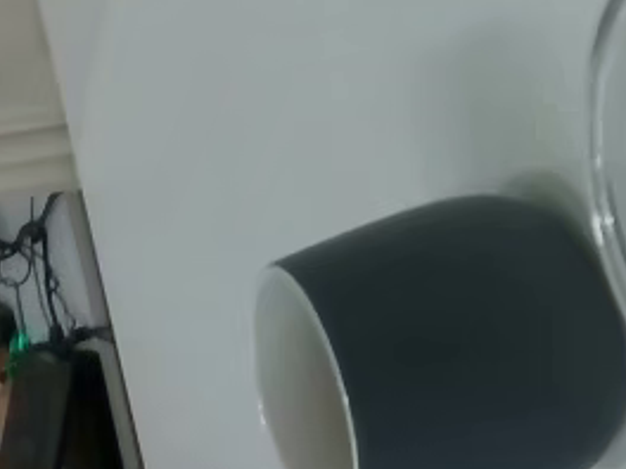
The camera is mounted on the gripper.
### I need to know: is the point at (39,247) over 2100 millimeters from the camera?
no

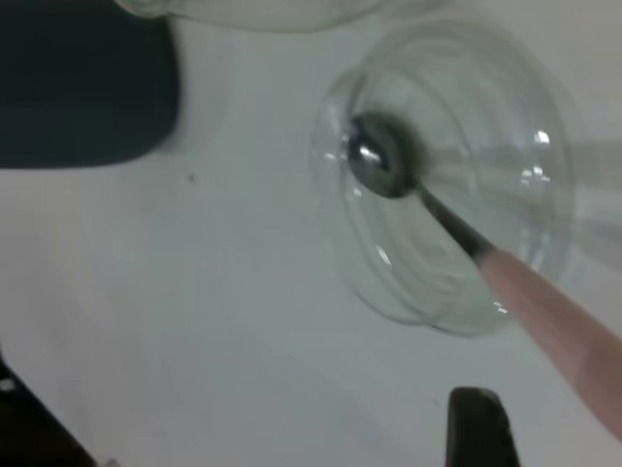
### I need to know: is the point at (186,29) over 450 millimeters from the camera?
no

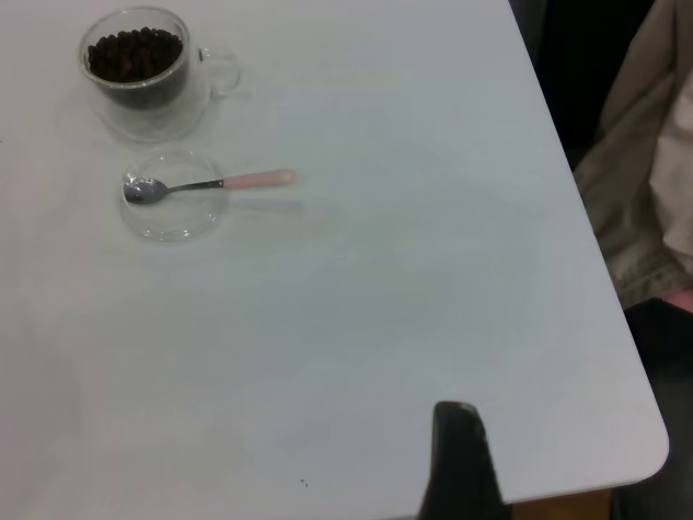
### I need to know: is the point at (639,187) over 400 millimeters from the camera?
yes

